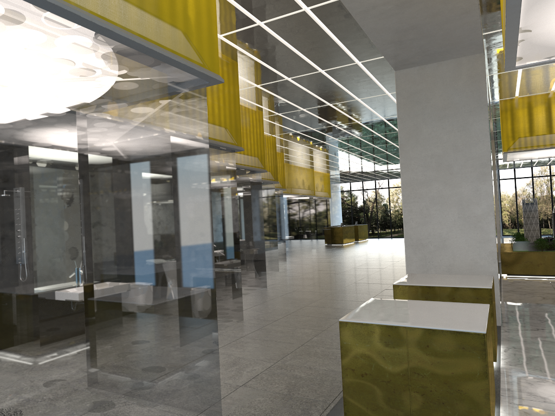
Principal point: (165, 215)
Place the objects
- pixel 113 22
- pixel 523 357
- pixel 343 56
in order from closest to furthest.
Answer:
pixel 113 22 < pixel 523 357 < pixel 343 56

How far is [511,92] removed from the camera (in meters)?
14.4

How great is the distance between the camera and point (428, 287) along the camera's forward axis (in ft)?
23.0

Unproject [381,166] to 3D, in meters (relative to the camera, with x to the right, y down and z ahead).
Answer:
(15.99, -3.58, 34.18)

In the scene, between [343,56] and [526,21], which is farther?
[343,56]

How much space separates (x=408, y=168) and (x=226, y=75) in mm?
4382

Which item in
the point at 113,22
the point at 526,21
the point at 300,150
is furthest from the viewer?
the point at 300,150

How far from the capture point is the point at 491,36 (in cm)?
968

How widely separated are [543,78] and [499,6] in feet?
21.5

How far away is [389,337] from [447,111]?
6895 mm

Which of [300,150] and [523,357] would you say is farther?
[300,150]

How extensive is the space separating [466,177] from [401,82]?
95.1 inches

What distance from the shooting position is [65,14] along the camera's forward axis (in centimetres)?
351

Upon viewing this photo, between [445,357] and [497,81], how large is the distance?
40.1 ft

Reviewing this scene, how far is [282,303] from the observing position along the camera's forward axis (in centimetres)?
1247

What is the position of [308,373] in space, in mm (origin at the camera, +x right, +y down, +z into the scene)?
(2059, 2292, 6687)

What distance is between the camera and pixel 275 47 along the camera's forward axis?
980 cm

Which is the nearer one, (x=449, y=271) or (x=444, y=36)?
(x=444, y=36)

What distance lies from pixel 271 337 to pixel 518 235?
47.3ft

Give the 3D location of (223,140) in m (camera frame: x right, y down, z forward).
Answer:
(1.26, -1.59, 9.89)

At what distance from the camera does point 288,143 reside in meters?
22.2

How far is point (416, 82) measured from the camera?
386 inches

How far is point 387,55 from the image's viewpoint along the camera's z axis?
29.7ft
